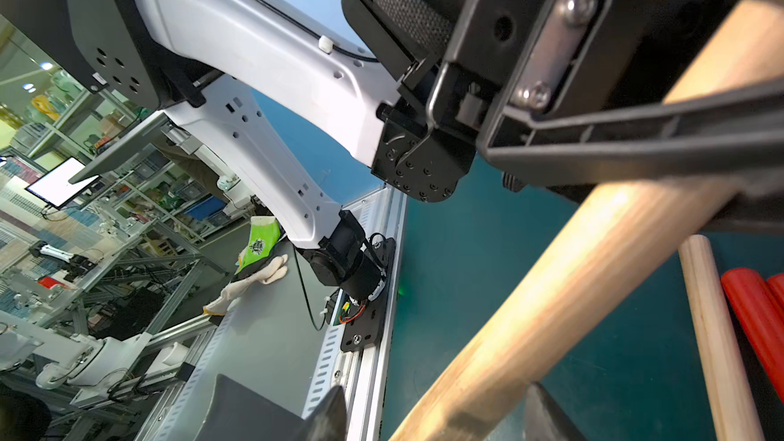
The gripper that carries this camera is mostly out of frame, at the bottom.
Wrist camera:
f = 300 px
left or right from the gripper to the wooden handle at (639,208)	Right.
